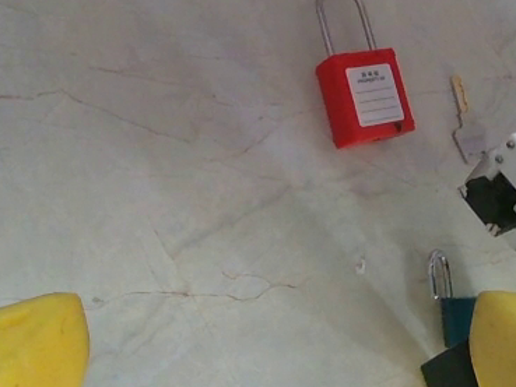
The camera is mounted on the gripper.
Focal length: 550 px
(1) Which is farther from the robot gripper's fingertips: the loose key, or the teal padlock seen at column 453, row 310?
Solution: the loose key
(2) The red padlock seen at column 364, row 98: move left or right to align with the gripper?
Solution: left
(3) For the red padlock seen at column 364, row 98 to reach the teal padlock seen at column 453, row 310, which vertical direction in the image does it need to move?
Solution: down
